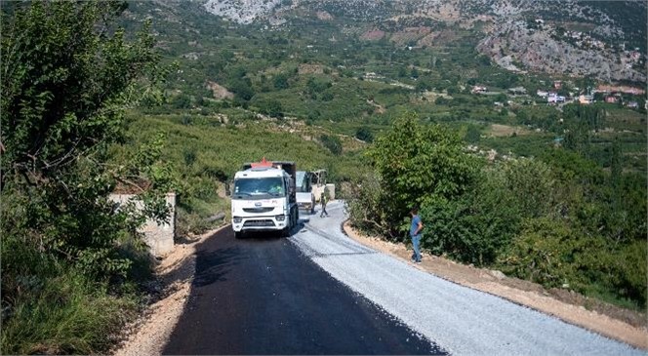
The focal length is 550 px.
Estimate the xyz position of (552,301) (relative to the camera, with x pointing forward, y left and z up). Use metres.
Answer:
(10.45, -4.32, -2.34)

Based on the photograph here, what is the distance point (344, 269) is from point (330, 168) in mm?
52765

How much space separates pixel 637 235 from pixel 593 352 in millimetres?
10189

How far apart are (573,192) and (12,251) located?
78.5ft

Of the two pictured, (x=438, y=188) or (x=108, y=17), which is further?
(x=438, y=188)

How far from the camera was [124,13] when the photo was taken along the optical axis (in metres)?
12.0

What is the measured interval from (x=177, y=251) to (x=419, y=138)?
924cm

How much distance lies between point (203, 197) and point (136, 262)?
23639 mm

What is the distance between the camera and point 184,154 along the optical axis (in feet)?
159

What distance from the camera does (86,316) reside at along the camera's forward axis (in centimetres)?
793

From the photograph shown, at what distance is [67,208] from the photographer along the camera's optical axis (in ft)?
32.4

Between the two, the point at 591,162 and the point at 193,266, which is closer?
the point at 193,266

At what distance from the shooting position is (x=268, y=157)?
58.5m

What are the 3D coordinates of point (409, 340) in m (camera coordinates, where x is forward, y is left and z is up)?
(7.52, -1.16, -2.21)

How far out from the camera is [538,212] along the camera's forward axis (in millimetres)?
21156

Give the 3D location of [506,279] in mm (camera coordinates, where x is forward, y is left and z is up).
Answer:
(13594, -4494, -2493)

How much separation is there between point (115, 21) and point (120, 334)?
638cm

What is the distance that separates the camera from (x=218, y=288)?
11781 millimetres

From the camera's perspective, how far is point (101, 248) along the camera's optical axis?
10125 millimetres

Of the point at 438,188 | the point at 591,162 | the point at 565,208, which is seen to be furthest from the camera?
the point at 591,162

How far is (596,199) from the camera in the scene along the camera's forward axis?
85.5 ft

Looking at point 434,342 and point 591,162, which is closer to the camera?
point 434,342

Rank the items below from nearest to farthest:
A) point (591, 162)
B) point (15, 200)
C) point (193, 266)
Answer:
1. point (15, 200)
2. point (193, 266)
3. point (591, 162)
